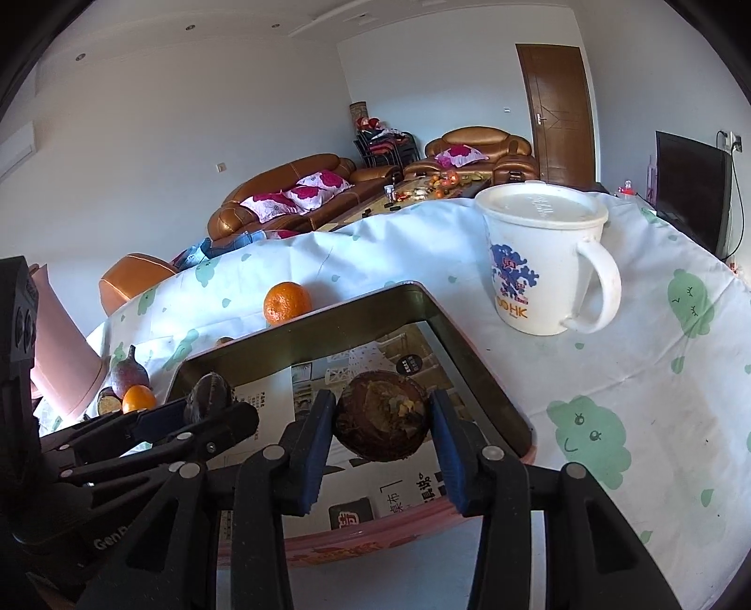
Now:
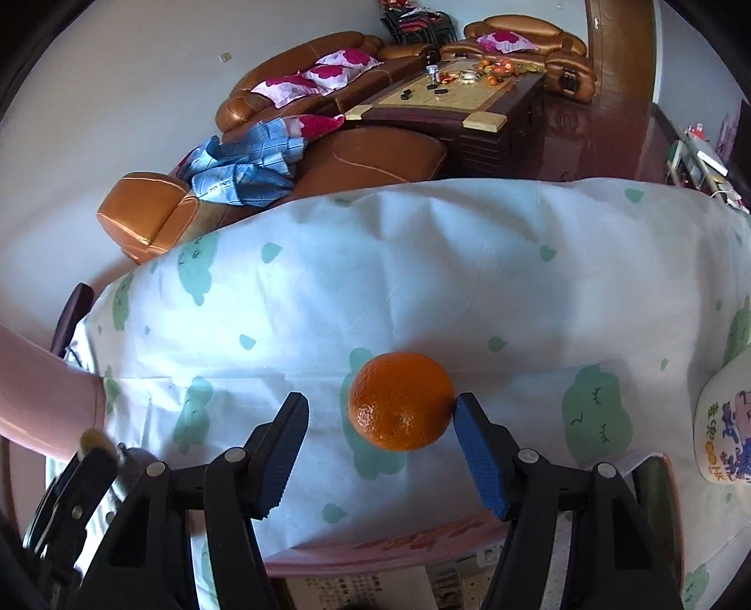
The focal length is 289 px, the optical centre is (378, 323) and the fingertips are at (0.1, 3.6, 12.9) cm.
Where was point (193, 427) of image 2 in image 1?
[179, 357]
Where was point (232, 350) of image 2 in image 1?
[216, 309]
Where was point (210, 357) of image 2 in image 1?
[201, 317]
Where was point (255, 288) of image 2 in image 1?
[235, 274]
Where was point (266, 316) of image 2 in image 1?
[238, 286]
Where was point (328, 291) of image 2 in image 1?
[268, 268]
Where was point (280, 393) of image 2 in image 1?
[237, 326]
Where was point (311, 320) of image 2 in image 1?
[258, 284]
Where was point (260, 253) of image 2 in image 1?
[241, 258]
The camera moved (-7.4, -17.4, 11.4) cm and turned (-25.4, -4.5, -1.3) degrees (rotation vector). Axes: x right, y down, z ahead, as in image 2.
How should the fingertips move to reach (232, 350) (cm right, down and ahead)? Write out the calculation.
Match in image 1: (216, 309)
Lens distortion: noticeable, but triangulation still works here
Corrected for the turn = (216, 309) rotated by (25.4, 4.5, 1.3) degrees = (228, 168)
Shift in y = 168 - 350 = -182 px
Pixels from centre = 168 - 323 = -155 px
Depth = (focal length * move down - pixels from centre * move ahead) / shift = (289 * (-17.4) - (-155) * 11.4) / (-182) = (-5028.6 - (-1767)) / (-182) = -3261.6 / (-182) = 17.9 cm
Right of the camera: about -10.0 cm
Down from the camera: about 1.8 cm
Offset = (right, down, depth) - fingertips = (-10.0, 1.8, 17.9) - (0.1, 3.6, 12.9) = (-10.1, -1.8, 5.0) cm
Is that point where the fingertips would close? no
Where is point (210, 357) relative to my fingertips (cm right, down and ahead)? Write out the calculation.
Match in image 1: (201, 317)
Lens distortion: noticeable, but triangulation still works here
Corrected for the turn = (201, 317) rotated by (25.4, 4.5, 1.3) degrees = (214, 178)
Shift in y = 178 - 357 = -179 px
Pixels from centre = 178 - 323 = -145 px
Depth = (focal length * move down - pixels from centre * move ahead) / shift = (289 * (-17.4) - (-145) * 11.4) / (-179) = (-5028.6 - (-1653)) / (-179) = -3375.6 / (-179) = 18.9 cm
Right of the camera: about -12.6 cm
Down from the camera: about 2.6 cm
Offset = (right, down, depth) - fingertips = (-12.6, 2.6, 18.9) - (0.1, 3.6, 12.9) = (-12.7, -1.0, 6.0) cm
Is that point where the fingertips would close? no
